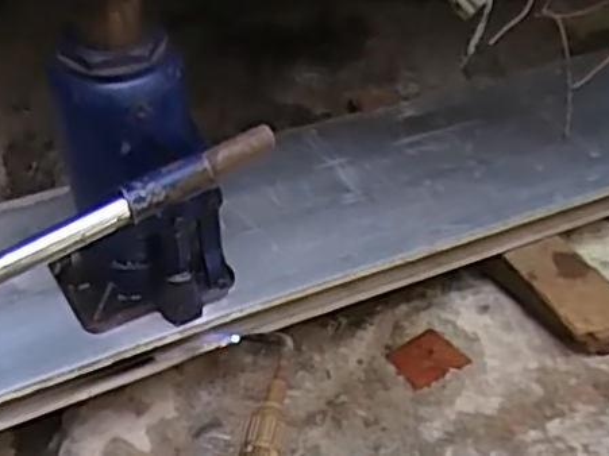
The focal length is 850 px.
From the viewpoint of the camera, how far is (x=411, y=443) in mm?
659

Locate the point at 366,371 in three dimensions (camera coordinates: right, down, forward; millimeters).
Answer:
(53, 122, 721)

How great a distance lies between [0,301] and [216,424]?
7.67 inches

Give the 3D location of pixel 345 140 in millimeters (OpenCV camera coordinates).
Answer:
(40, -85, 827)

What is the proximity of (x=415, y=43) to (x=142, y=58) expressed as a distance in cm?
67.9

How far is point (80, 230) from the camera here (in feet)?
1.787

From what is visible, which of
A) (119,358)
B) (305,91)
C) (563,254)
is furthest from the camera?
(305,91)

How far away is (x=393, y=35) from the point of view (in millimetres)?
1180

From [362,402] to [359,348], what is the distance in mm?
57

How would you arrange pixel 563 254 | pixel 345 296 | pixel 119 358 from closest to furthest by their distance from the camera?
pixel 119 358
pixel 345 296
pixel 563 254

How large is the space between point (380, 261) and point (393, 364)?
0.310ft

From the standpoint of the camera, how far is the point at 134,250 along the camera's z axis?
25.05 inches

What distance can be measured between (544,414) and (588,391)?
4.5 cm

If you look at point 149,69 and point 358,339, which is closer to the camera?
point 149,69

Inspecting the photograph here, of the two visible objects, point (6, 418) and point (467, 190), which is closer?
point (6, 418)

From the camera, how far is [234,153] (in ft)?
1.874

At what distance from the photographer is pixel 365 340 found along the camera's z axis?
748mm

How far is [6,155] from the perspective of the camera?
1025 millimetres

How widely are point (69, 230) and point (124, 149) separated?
0.066 metres

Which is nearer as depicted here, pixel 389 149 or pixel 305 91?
pixel 389 149

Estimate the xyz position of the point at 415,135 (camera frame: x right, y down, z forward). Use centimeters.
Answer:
(10.9, -9.1, 83.4)

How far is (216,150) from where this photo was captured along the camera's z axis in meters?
0.571

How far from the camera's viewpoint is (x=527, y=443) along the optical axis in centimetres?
65.3
